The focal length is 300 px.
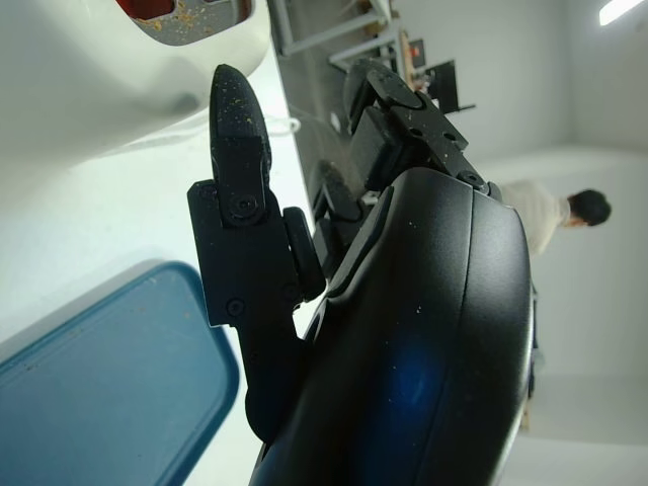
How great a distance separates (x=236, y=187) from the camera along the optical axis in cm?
7.6

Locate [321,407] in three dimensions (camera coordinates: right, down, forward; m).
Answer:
(0.002, 0.033, 0.060)

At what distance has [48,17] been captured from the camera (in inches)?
2.37

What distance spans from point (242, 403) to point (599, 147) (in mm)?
4428

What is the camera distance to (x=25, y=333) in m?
0.171

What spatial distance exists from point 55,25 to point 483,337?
109mm

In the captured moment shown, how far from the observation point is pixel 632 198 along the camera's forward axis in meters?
2.954

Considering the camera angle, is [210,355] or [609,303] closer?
[210,355]

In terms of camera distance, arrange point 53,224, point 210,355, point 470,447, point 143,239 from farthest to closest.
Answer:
point 210,355 > point 143,239 > point 53,224 > point 470,447

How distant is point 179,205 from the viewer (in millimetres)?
286

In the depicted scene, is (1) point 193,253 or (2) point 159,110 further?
(1) point 193,253

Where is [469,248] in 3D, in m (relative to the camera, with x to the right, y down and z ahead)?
(0.035, 0.002, 0.069)

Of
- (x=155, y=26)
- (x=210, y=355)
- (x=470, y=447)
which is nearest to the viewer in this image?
(x=470, y=447)

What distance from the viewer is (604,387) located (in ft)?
11.063

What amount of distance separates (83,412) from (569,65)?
15.152ft

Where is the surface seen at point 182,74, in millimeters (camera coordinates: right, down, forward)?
(-39, -49, 92)

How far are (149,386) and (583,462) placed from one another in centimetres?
443.7

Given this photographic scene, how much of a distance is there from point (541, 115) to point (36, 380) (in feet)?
14.815

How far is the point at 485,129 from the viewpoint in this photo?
360.7cm

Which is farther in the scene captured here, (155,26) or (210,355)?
(210,355)

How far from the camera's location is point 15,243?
0.171 metres

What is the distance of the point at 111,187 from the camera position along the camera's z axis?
22.7 centimetres

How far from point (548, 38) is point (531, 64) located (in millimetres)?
275
